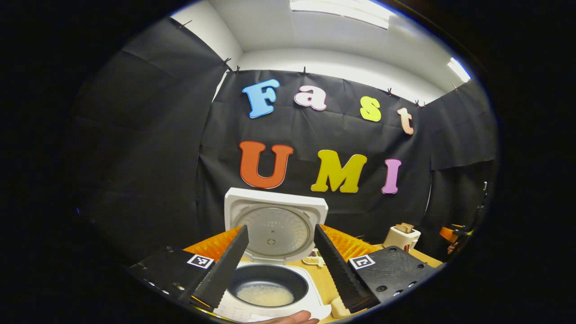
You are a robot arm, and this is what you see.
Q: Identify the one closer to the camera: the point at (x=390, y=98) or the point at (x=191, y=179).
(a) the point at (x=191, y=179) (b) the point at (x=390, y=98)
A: a
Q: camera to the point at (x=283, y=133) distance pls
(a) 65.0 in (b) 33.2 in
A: b
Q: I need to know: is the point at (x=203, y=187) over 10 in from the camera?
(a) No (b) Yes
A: b
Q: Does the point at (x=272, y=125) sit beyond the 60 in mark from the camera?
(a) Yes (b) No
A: b
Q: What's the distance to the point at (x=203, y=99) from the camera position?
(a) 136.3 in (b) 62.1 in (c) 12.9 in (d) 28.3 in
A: d
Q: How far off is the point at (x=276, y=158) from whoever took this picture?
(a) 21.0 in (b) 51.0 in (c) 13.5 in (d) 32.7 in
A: d
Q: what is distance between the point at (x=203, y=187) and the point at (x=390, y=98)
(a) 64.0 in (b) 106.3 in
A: a
